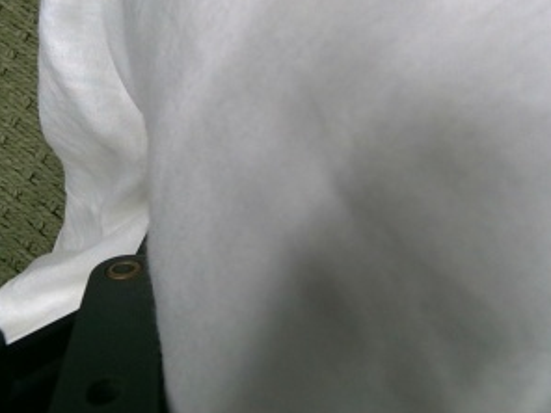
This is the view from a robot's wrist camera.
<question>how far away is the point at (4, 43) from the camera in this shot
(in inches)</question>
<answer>roughly 9.0 in</answer>
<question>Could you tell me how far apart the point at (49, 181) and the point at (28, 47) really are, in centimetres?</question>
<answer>roughly 8.1 cm</answer>
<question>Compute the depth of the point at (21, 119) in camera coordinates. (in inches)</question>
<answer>roughly 8.8 in</answer>
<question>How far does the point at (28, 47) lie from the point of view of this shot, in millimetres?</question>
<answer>roughly 227 mm</answer>
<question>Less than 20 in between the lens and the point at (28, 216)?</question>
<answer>yes</answer>
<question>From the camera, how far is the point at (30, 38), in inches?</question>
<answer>roughly 9.0 in</answer>
